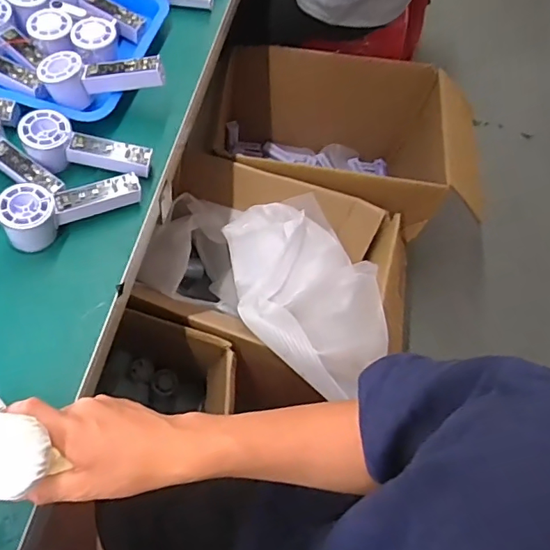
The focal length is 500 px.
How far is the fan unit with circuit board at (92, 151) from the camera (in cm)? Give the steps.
Opposite edges: (17, 125), (148, 176)
True size ≈ 16.8 cm
Size in the image = √((148 - 17)² + (176 - 125)²) = 141 px
Depth = focal length × true size / size in the image = 500 × 16.8 / 141 = 59.6 cm
